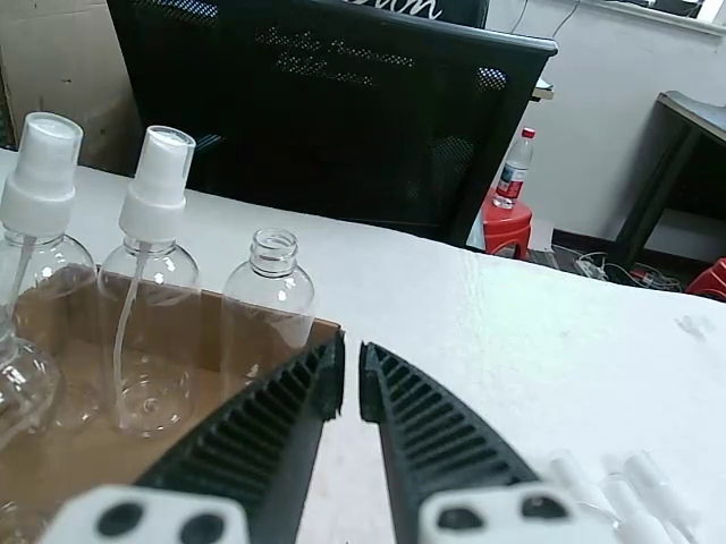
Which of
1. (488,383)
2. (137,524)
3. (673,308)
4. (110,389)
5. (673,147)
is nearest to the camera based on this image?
(137,524)

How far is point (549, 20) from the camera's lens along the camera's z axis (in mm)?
1792

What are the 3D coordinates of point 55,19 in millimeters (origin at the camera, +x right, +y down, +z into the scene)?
(-660, -528, 1062)

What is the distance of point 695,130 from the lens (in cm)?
175.1

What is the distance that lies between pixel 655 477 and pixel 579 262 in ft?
6.327

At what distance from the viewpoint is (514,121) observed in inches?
21.24

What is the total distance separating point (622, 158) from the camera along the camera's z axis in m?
2.010

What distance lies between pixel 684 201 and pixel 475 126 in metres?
1.737

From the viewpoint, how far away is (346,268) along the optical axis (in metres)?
0.400

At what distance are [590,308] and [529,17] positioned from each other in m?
1.694

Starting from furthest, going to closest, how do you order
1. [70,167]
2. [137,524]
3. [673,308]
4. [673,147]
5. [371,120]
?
1. [673,147]
2. [371,120]
3. [673,308]
4. [70,167]
5. [137,524]

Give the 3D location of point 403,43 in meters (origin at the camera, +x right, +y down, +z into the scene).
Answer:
(0.029, -0.205, 0.460)

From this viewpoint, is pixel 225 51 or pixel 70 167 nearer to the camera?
pixel 70 167

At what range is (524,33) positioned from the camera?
1.815 m

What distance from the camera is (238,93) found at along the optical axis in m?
0.540

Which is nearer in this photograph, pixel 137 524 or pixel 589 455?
pixel 137 524

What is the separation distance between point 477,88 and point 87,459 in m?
0.448

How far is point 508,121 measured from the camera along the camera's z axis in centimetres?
53.9

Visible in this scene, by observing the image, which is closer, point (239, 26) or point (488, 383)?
point (488, 383)

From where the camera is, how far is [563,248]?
216.6 cm

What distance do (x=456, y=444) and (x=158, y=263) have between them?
0.164m

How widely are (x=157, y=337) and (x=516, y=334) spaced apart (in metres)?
0.245

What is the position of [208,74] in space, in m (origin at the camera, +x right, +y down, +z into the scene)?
(-0.168, -0.204, 0.529)
